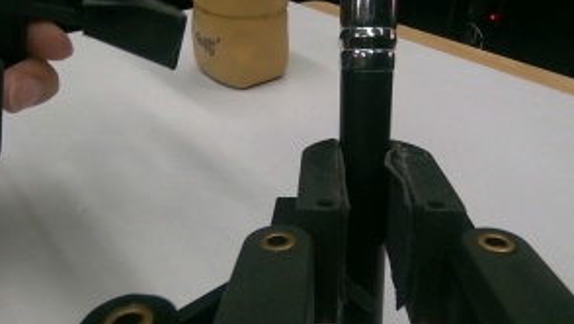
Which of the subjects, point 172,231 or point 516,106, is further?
point 516,106

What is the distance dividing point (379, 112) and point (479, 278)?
0.123 ft

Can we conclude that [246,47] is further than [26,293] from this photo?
Yes

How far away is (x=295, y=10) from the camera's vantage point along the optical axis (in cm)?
53.1

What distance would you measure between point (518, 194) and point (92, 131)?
0.274 m

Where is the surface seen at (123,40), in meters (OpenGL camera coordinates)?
(-0.066, 0.050, -0.180)

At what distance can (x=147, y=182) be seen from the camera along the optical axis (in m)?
0.251

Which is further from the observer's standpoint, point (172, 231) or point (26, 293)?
point (172, 231)

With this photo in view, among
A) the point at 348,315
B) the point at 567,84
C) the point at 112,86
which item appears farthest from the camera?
the point at 567,84

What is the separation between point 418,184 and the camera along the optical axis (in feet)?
0.242

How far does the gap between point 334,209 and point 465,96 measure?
31.5cm

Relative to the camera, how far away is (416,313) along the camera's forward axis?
0.074m

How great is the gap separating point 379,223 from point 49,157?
9.71 inches

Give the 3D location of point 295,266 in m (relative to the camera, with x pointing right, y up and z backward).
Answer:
(0.001, -0.015, -0.061)

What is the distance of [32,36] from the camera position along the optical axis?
0.548ft

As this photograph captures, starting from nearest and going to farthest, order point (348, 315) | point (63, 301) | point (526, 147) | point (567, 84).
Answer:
point (348, 315) → point (63, 301) → point (526, 147) → point (567, 84)

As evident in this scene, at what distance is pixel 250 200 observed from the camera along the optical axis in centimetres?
23.6

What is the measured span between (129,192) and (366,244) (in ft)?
0.609

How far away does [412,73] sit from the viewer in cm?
38.2

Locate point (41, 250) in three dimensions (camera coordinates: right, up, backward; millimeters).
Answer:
(-114, -42, -210)

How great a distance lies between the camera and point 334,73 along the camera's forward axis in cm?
38.0

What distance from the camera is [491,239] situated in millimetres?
66
